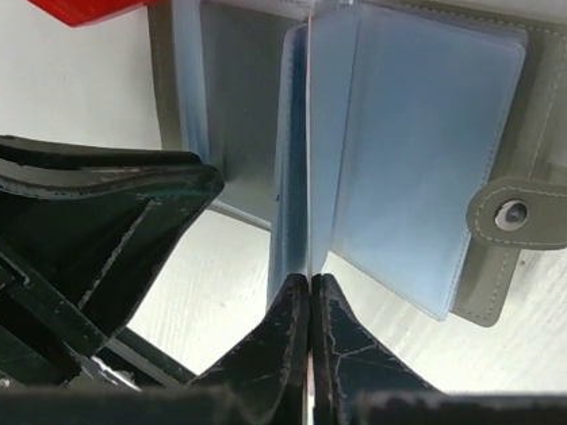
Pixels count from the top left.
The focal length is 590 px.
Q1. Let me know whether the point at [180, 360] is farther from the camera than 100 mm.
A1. Yes.

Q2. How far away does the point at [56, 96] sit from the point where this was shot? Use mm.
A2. 293 mm.

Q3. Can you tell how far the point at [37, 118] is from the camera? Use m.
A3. 0.306 m.

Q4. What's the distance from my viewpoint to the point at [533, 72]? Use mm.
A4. 175 mm.

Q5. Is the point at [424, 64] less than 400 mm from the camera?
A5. Yes.

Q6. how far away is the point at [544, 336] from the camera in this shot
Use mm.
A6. 213 mm.

